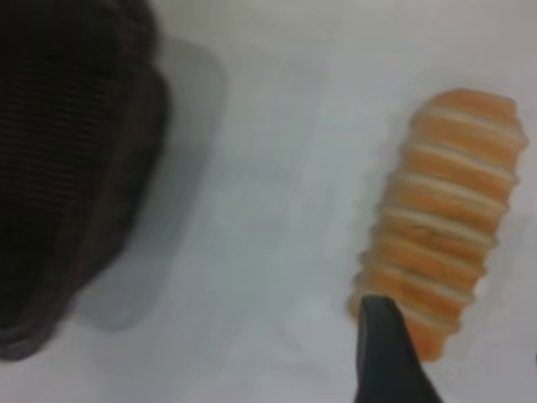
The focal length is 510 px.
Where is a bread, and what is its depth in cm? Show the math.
Position in the image: (445, 206)
Edge pixels: (383, 199), (495, 240)
Size in pixels = sqrt((495 - 383)**2 + (240 - 199)**2) = 119 px
True size ~ 6.1 cm
Depth = focal length * true size / size in pixels = 510 * 6.1 / 119 = 26.1 cm
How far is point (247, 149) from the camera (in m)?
0.344
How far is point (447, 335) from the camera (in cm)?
26.6
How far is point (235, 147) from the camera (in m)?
0.347
